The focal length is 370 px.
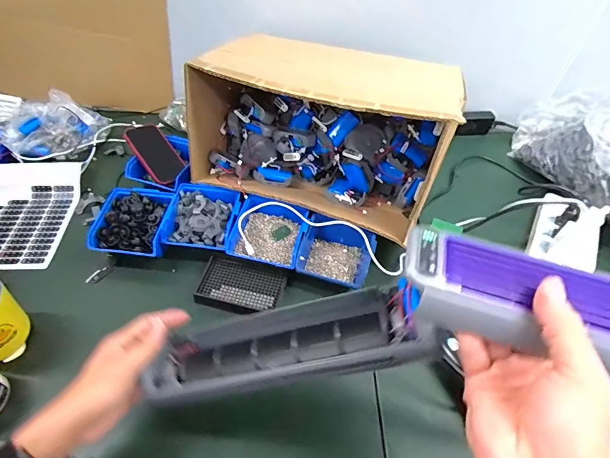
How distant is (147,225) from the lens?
61.9cm

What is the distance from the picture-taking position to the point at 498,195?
0.86m

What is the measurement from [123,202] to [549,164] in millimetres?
864

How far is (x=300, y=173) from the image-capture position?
0.76 meters

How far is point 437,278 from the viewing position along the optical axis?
283mm

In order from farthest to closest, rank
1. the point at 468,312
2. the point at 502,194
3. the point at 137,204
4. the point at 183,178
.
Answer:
the point at 502,194 → the point at 183,178 → the point at 137,204 → the point at 468,312

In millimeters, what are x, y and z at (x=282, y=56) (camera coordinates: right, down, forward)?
(-40, -294, 637)

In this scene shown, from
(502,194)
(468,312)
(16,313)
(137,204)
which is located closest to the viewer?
(468,312)

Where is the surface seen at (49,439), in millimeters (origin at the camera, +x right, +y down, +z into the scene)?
(-249, 205, 340)

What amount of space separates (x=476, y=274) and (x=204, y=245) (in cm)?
44.8

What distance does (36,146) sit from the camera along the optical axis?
75.6cm

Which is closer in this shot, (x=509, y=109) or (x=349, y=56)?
(x=349, y=56)

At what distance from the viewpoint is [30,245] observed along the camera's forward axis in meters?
0.64

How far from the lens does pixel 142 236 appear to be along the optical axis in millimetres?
613

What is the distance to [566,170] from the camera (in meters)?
0.81

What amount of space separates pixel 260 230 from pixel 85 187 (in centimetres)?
39.1

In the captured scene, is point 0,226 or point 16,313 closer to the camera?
point 16,313

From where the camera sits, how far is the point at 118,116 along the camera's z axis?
0.93m

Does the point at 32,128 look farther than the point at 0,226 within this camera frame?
Yes

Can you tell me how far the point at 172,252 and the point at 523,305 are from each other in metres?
0.53

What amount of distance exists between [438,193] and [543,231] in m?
0.20

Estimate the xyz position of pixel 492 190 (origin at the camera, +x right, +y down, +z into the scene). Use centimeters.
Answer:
(40.6, -8.5, 86.6)

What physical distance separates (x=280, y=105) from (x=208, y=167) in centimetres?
20.0
